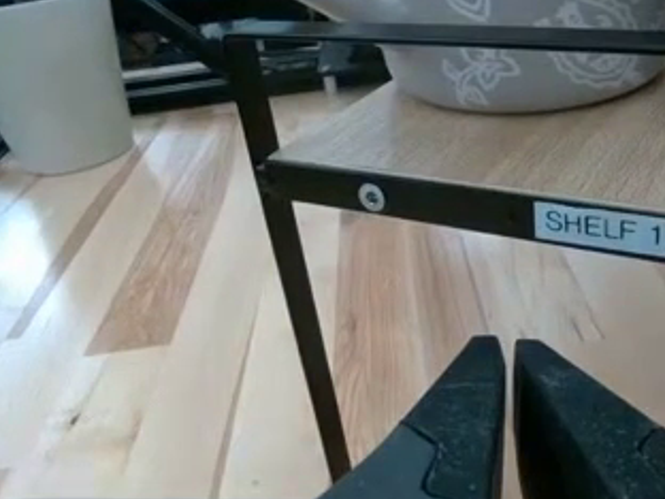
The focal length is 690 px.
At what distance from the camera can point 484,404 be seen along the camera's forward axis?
7.7cm

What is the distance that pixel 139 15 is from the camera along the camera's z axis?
2.575 ft

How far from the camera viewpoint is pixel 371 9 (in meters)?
0.187

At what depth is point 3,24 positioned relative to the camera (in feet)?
1.987

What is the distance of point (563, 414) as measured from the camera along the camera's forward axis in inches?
2.90

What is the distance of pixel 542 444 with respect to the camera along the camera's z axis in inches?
3.07

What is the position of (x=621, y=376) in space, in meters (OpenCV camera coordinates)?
(0.116, 0.051, 0.264)

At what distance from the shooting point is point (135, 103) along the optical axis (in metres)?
0.836

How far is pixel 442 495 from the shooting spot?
2.33 inches

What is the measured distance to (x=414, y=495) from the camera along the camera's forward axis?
59 mm
